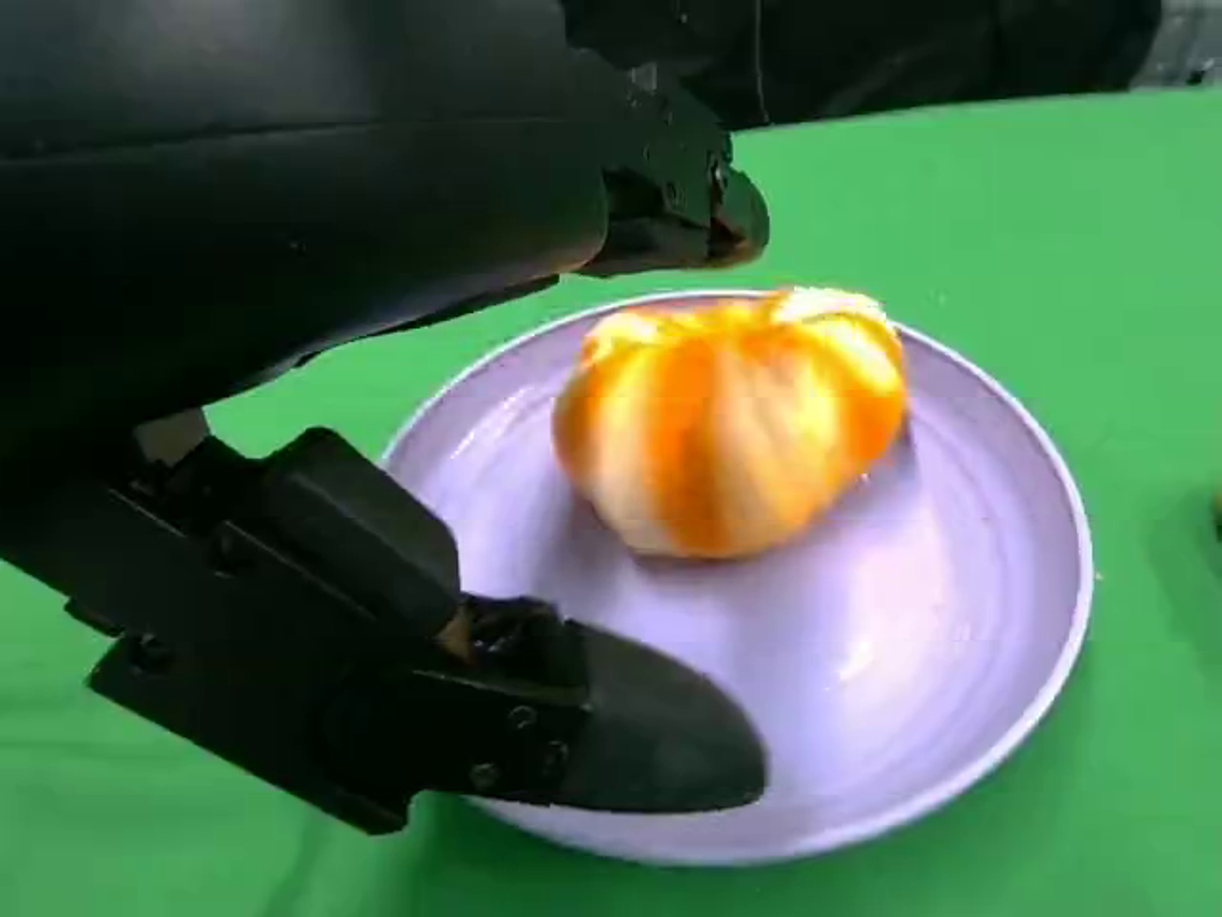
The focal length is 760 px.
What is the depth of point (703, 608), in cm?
20.9
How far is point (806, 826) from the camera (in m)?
0.149
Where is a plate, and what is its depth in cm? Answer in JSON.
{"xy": [955, 652], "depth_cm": 18.8}
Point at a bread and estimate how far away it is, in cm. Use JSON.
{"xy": [736, 413], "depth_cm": 19.2}
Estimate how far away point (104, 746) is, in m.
0.200
